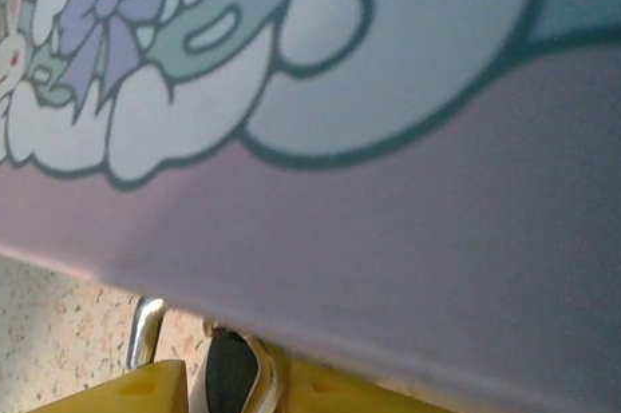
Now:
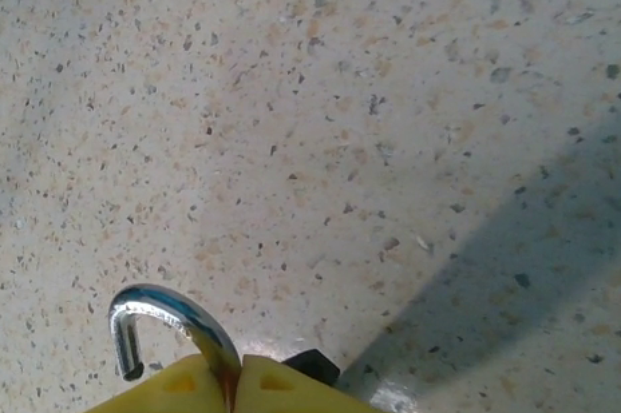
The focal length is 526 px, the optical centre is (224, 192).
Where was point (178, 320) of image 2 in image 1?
moved
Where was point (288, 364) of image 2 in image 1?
on the gripper
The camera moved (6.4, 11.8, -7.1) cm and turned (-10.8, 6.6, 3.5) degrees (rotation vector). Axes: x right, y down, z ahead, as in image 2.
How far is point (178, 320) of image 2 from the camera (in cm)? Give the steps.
In image 1: it moved, so can't triangulate
Depth: about 8.7 cm
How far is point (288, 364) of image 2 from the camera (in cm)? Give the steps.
In image 1: it moves with the camera, so can't triangulate
Depth: about 12.4 cm
